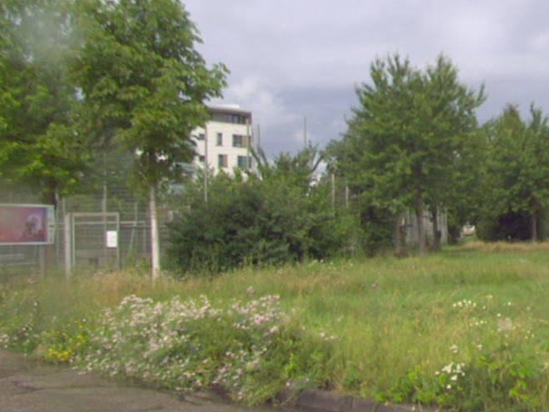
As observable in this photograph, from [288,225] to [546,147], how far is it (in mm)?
34153

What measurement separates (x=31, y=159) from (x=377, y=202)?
1733cm

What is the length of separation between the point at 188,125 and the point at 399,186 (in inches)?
743

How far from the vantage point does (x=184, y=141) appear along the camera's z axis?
17541 millimetres

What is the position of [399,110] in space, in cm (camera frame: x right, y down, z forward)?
(547, -402, 3560)

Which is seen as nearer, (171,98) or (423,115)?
(171,98)

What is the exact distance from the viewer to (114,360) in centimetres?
988

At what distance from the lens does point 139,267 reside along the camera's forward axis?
1967 centimetres

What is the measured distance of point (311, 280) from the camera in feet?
58.2

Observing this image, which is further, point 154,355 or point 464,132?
point 464,132

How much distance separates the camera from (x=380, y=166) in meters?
36.5

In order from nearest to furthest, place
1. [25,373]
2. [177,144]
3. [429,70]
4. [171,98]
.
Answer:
1. [25,373]
2. [171,98]
3. [177,144]
4. [429,70]

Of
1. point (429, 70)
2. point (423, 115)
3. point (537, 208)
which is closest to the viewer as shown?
point (423, 115)

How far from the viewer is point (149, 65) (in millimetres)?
17890

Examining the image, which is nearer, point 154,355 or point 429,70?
point 154,355

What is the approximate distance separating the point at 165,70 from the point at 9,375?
6.99 m

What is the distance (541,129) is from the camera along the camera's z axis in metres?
51.3

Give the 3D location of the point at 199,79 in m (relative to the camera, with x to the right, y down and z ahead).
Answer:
(-1.49, -2.56, 17.83)

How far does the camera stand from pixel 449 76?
116 feet

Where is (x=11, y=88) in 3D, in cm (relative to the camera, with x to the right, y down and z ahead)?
(-765, -338, 2629)

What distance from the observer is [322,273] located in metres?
18.3

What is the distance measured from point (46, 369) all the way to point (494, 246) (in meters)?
42.1

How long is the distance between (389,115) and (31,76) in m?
16.4
